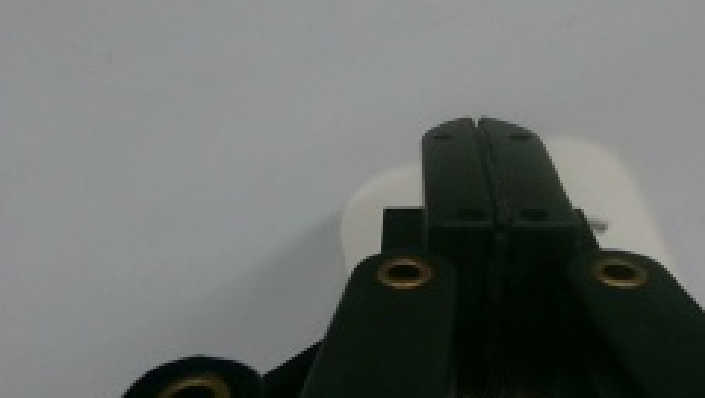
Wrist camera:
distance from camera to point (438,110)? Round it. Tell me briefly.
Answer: Point (438,110) has a depth from the camera of 19 centimeters.
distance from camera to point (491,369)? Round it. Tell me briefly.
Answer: Point (491,369) has a depth from the camera of 9 centimeters.
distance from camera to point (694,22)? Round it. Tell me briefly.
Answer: Point (694,22) has a depth from the camera of 20 centimeters.
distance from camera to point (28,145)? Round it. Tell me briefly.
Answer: Point (28,145) has a depth from the camera of 20 centimeters.
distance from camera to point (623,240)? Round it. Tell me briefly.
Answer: Point (623,240) has a depth from the camera of 13 centimeters.
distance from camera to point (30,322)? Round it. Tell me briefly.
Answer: Point (30,322) has a depth from the camera of 17 centimeters.
